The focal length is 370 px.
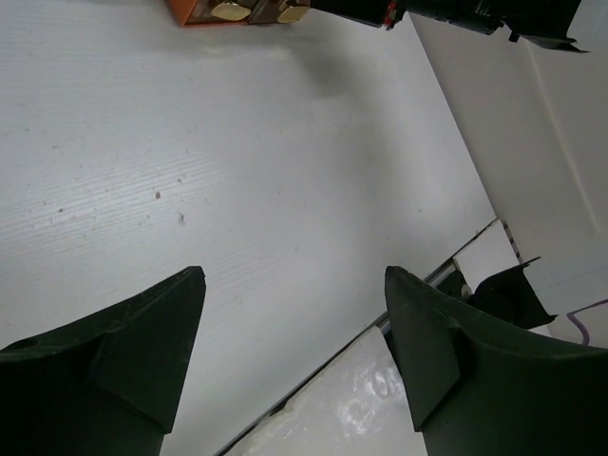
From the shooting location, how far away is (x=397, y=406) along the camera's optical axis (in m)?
0.412

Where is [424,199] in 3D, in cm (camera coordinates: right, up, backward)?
(17.4, 5.1, -55.1)

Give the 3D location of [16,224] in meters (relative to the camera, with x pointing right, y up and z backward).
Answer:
(-0.195, 0.006, -0.247)

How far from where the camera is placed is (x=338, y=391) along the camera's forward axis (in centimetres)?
37.1

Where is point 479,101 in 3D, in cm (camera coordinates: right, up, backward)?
(30.2, 23.2, -64.6)

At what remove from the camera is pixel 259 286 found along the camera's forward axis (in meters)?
0.348

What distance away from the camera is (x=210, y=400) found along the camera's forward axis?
0.295 metres

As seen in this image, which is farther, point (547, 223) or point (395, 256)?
point (547, 223)

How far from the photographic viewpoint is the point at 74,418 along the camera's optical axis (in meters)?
0.069

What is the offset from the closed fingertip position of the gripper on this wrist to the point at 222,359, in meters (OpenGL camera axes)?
(-0.064, -0.089, -0.160)

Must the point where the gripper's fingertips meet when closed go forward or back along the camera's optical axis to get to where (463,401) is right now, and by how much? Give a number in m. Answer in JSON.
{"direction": "back", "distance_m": 0.073}

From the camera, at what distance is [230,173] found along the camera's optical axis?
0.359 metres

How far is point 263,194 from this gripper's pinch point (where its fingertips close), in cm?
23.7

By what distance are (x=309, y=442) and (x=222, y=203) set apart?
232 mm

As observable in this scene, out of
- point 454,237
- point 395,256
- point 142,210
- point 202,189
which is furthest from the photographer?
point 454,237

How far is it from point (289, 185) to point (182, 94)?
136 mm

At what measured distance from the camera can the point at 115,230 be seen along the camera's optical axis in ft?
0.931

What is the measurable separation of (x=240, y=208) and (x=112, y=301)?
13.8 centimetres

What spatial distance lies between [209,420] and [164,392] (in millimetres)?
210

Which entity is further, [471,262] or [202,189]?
[471,262]

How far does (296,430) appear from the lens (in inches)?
13.07

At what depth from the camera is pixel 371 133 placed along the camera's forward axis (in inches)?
20.19

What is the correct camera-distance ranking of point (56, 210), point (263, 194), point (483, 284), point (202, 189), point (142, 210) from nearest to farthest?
point (56, 210)
point (142, 210)
point (202, 189)
point (263, 194)
point (483, 284)

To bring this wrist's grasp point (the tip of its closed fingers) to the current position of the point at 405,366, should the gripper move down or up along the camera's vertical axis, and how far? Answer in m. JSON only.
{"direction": "down", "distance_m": 0.027}

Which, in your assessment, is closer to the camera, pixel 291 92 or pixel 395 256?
pixel 291 92

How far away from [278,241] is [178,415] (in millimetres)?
175

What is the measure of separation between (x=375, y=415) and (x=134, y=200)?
31.8cm
